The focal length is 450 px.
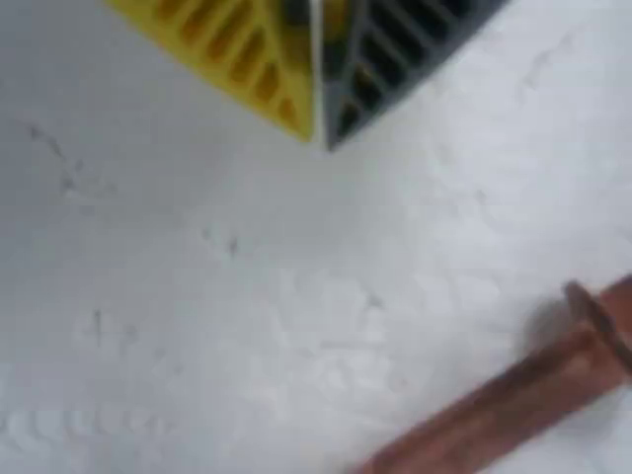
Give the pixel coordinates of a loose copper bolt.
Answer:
(513,405)

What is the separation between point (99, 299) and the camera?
158 mm

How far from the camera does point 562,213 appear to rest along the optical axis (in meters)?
0.149

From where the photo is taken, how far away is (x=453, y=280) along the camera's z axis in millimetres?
149

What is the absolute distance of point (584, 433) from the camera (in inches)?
5.47

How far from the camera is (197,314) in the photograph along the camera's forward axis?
15.5 cm

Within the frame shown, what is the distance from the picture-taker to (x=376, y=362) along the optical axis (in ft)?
0.482

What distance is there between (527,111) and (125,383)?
0.543ft

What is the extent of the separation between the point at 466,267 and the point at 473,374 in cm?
3.4

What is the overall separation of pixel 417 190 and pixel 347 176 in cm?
2.4

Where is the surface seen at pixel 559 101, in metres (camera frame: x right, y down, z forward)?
(0.087, -0.045, 0.154)

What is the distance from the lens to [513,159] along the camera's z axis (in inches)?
6.01

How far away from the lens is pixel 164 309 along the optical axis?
0.512ft

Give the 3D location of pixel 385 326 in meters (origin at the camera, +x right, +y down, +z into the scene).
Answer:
(0.026, 0.031, 0.148)

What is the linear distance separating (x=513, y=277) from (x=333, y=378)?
6.8 cm
